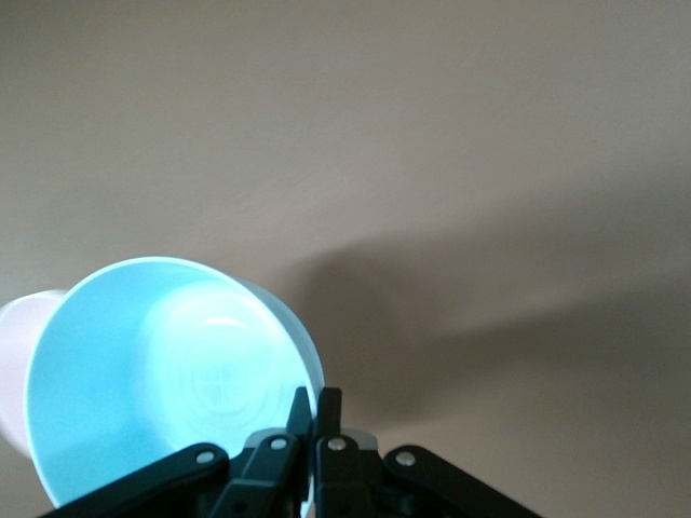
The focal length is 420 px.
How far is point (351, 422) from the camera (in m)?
0.280
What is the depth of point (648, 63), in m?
0.218
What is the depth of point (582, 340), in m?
0.241
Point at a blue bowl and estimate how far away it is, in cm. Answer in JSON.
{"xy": [164, 355], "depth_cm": 19.9}
